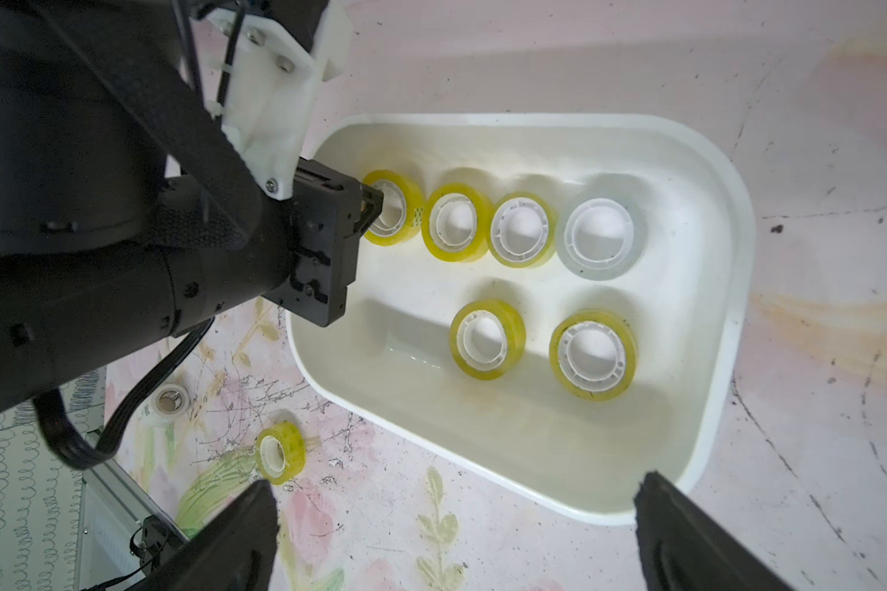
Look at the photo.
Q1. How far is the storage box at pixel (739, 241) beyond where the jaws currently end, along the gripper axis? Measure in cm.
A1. Around 6.9 cm to go.

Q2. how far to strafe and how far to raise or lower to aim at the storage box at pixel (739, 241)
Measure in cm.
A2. Jog 10.4 cm to the right and 3.7 cm up.

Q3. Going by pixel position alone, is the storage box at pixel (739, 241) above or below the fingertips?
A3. In the photo, the storage box at pixel (739, 241) is above the fingertips.

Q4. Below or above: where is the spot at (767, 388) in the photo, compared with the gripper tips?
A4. The spot at (767, 388) appears above the gripper tips in the photo.

